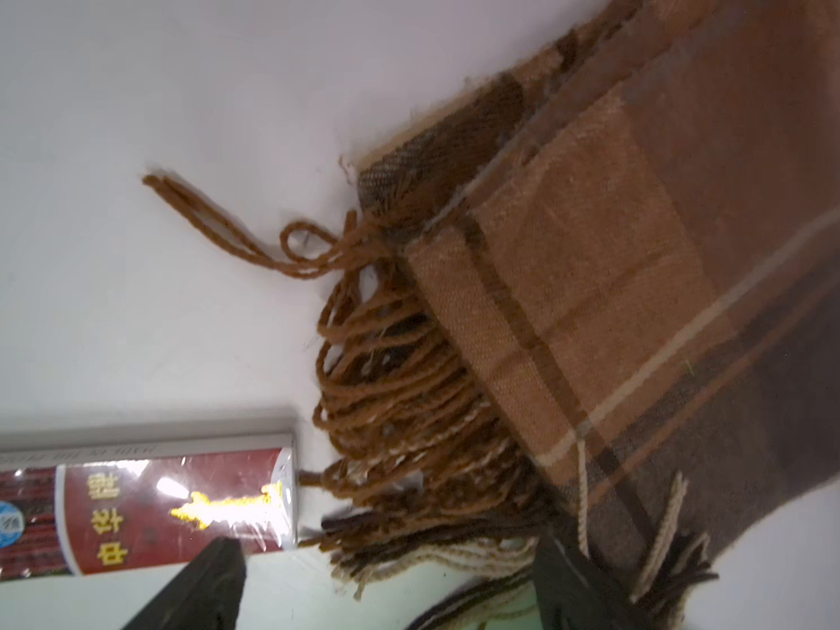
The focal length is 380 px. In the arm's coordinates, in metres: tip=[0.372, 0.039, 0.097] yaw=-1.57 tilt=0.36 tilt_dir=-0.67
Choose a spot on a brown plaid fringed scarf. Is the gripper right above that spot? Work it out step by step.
Brown plaid fringed scarf: pixel (620, 322)
Spot straight below the gripper: (357, 436)
Gap right in the image ≈ 0.120 m
Gap up in the image ≈ 0.041 m
Image right, in the arm's axes = (cos(yaw), sin(yaw)) = (cos(-1.57), sin(-1.57)) = (0.001, -1.000)
Image up, in the arm's axes = (-sin(yaw), cos(yaw)) = (1.000, 0.001)
Move = gap right * image right + gap up * image up = 0.120 * (0.001, -1.000) + 0.041 * (1.000, 0.001) = (0.041, -0.120) m
Goal = tip + move = (0.372, 0.039) + (0.041, -0.120) = (0.413, -0.081) m
Distance to move = sqrt(0.041^2 + (-0.120)^2) = 0.127 m
Lined up (within 0.02 m)? 0.127 >= 0.02, so no
